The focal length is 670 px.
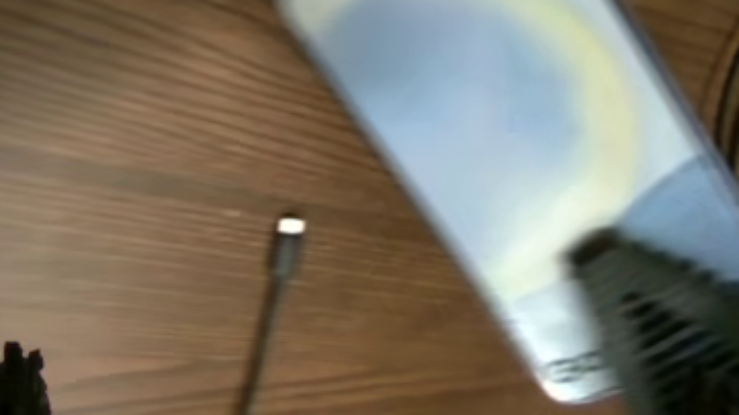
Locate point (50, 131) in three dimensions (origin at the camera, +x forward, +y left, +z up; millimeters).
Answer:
(220, 106, 25)

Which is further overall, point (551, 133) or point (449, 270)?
point (449, 270)

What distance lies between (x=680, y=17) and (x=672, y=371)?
183 mm

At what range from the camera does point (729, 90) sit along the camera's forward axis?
0.337m

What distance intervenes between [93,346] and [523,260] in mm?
183

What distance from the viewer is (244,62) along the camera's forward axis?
0.232 meters

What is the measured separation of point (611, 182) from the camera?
181mm

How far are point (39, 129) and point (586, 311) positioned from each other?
0.600ft

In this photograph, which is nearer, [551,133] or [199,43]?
[551,133]

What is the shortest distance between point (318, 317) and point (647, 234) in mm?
174

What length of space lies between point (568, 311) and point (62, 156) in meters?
0.174

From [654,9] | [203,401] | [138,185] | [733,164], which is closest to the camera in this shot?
[138,185]

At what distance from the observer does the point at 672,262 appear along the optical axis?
0.186 m

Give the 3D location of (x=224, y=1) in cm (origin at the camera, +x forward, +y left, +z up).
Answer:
(21.7, 4.8, 6.9)

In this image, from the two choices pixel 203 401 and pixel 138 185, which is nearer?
pixel 138 185

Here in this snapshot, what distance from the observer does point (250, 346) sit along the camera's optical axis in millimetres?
313

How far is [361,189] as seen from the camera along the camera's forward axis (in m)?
0.284

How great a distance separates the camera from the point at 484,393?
1.353 feet

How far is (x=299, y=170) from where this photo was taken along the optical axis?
0.267 meters

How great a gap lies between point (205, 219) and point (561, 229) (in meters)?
0.140

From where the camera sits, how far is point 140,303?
0.903 feet

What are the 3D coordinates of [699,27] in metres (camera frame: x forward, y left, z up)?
(0.308, -0.156, 0.085)

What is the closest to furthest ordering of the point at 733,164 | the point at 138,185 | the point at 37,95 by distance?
the point at 37,95 → the point at 138,185 → the point at 733,164
